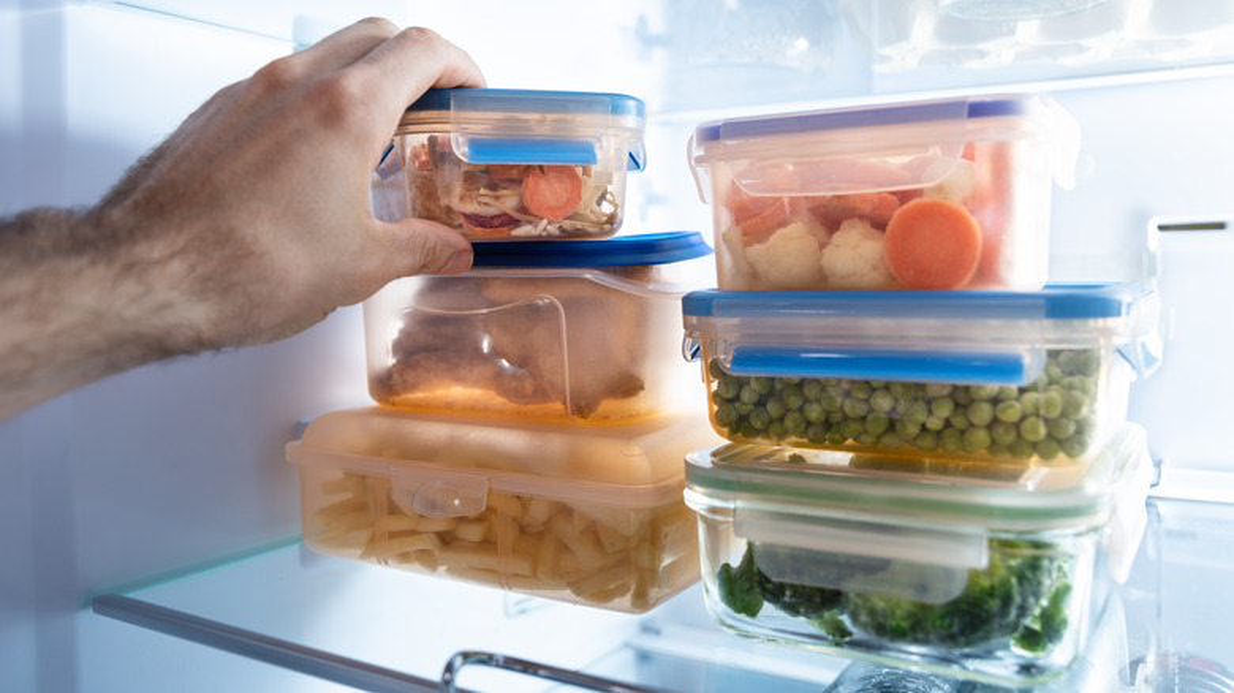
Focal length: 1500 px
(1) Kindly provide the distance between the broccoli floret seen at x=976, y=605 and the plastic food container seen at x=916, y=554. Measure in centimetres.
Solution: 3.1 cm
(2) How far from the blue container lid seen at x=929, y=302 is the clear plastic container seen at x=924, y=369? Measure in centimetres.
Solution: 2.8 cm
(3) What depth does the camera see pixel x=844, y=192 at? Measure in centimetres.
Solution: 64.7 cm
